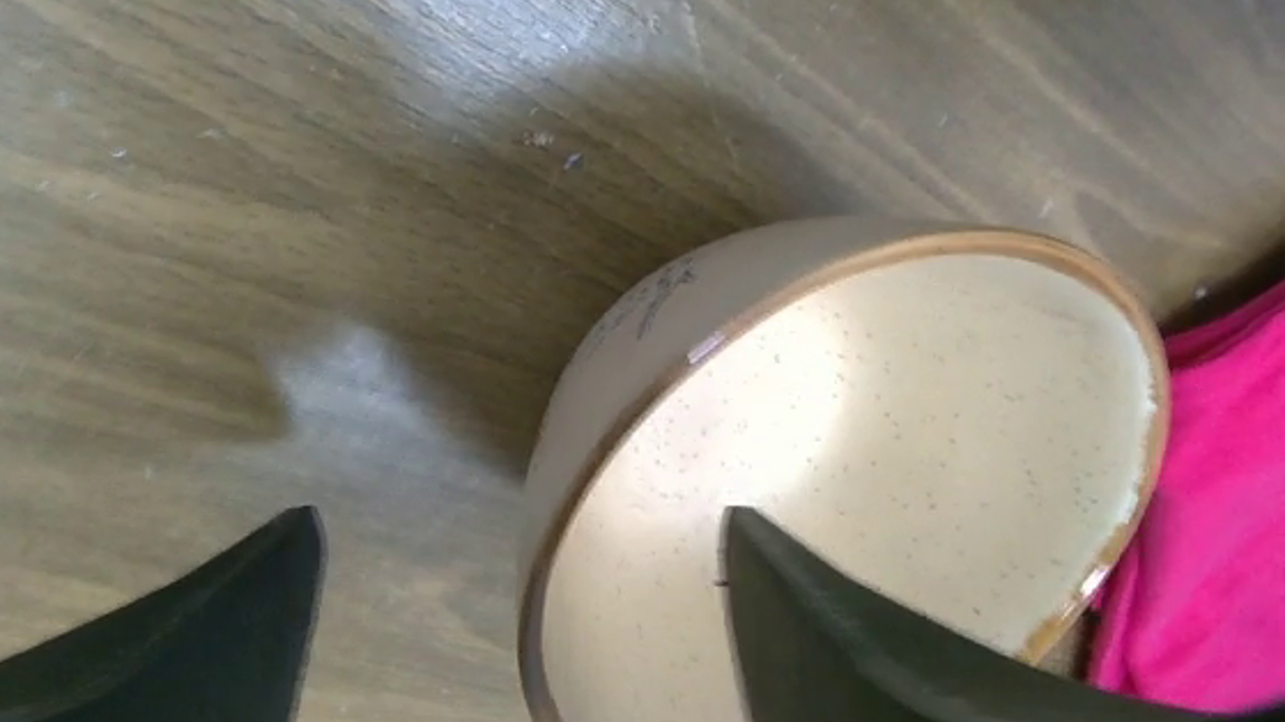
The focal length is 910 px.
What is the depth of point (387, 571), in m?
0.190
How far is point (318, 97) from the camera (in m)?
0.139
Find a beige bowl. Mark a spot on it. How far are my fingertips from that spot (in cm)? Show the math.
Where the fingertips would meet: at (518, 529), depth ≈ 14.9 cm
Beige bowl: at (934, 398), depth ≈ 17.8 cm
Ahead = object depth − fingertip depth = 17.8 − 14.9 = 2.9 cm
Right of the fingertips ≈ 8.1 cm
Down from the fingertips ≈ -2.2 cm
Total distance = √(ahead² + right² + down²) = √(2.9² + 8.1² + (-2.2)²) = 8.9 cm
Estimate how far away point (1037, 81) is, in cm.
18.3
